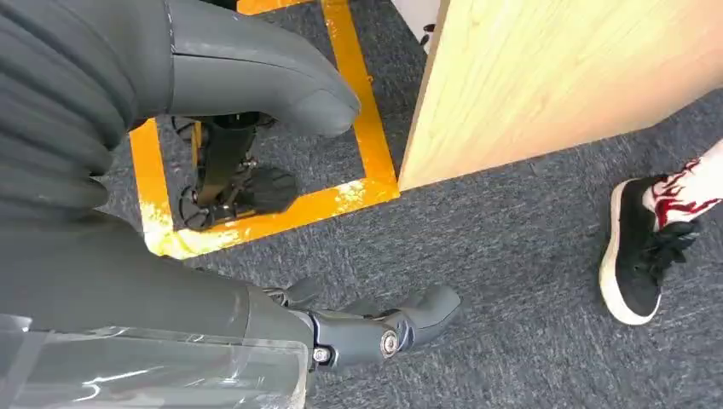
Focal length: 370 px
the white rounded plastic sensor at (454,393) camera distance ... Not in view
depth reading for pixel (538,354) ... 27.5 inches
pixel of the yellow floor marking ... (293,215)
